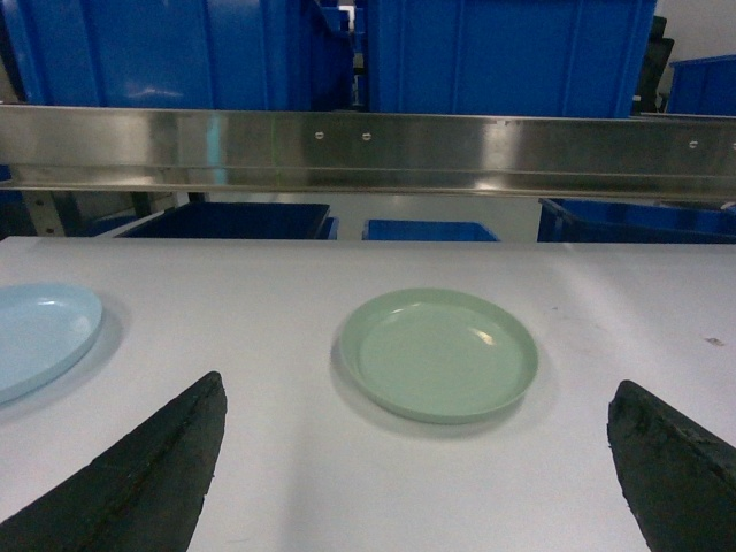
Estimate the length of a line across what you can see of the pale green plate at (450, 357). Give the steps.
Actual size: about 18.1 cm
Edge pixels: (339, 347), (537, 365)
Apparent size = sqrt((537 - 339)^2 + (365 - 347)^2) = 199 px
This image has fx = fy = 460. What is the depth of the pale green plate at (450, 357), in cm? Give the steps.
Depth = focal length * actual size / apparent size = 460 * 18.1 / 199 = 41.8 cm
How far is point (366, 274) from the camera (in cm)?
58.6
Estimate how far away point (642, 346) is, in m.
0.47
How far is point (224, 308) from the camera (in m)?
0.51
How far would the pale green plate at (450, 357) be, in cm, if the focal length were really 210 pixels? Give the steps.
Depth = focal length * actual size / apparent size = 210 * 18.1 / 199 = 19.1 cm
